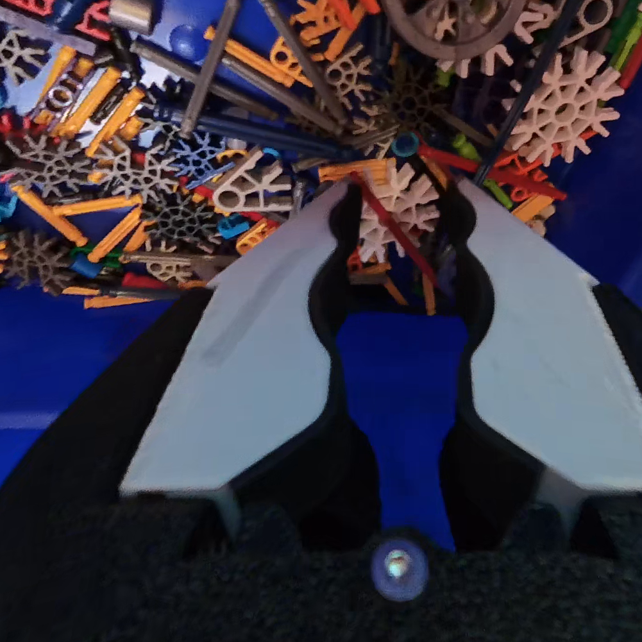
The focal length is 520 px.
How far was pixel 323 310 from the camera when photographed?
96 mm

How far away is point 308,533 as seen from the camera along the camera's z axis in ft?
0.38

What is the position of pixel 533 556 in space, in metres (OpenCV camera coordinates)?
(0.023, 0.024, 0.055)

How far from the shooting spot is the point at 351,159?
15.1 cm

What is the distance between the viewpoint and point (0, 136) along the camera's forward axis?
0.15 meters

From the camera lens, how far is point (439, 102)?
142mm

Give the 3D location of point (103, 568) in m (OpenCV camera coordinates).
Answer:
(-0.022, 0.025, 0.065)

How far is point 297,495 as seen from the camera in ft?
0.25

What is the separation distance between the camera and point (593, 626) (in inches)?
1.92

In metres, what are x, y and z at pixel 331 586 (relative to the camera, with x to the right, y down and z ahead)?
(0.002, 0.025, 0.055)

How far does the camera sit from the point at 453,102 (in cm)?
14.5

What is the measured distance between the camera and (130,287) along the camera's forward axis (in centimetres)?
18.2
